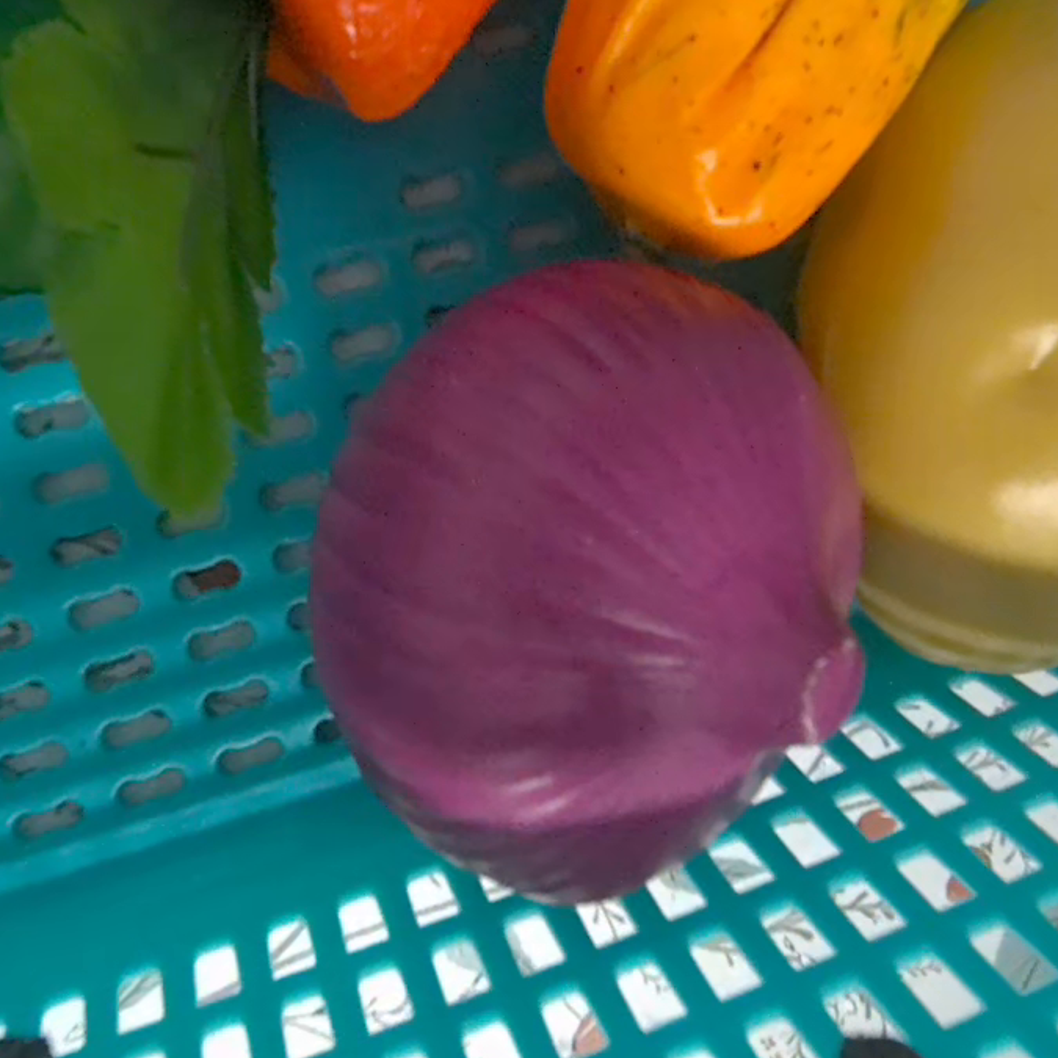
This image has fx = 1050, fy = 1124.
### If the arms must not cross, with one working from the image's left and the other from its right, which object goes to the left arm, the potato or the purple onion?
The purple onion.

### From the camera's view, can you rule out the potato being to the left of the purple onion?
Yes.

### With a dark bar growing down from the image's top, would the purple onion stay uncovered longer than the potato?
Yes.

